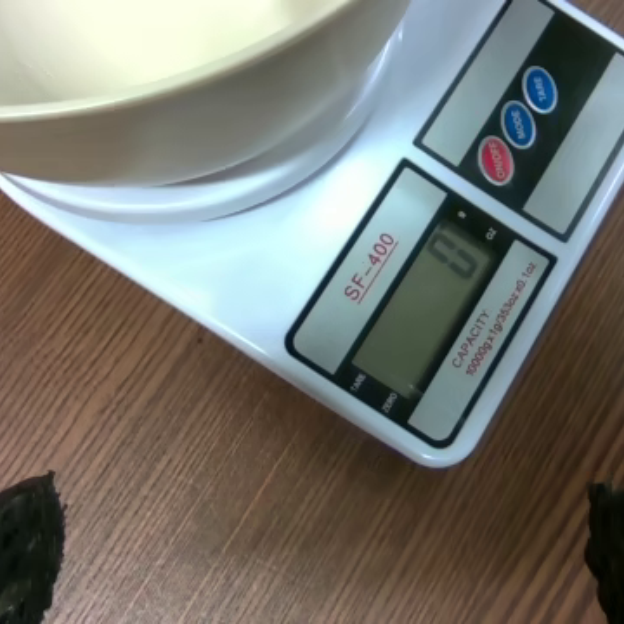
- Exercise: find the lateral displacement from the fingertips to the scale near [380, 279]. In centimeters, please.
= right: 1.3
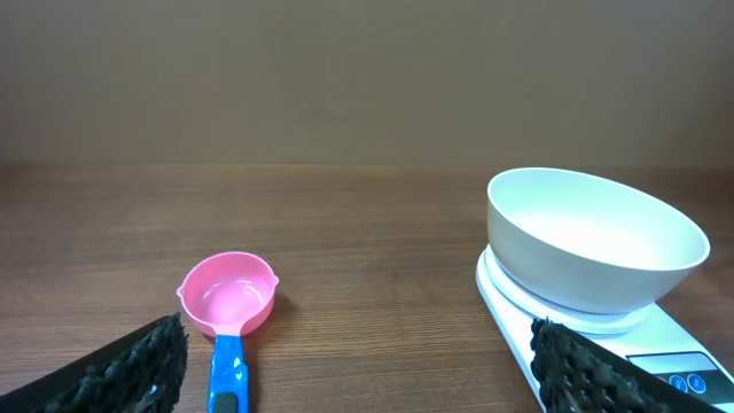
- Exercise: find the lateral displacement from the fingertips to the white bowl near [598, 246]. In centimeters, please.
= right: 22.9
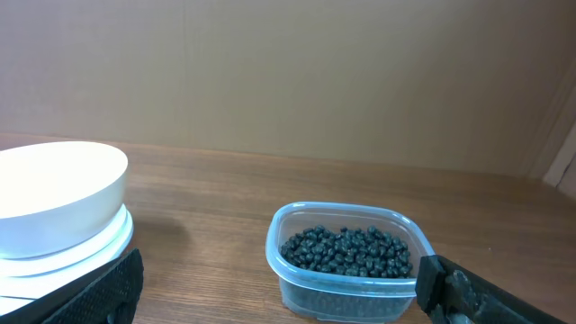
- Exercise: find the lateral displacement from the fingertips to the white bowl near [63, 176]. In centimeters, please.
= left: 29.0
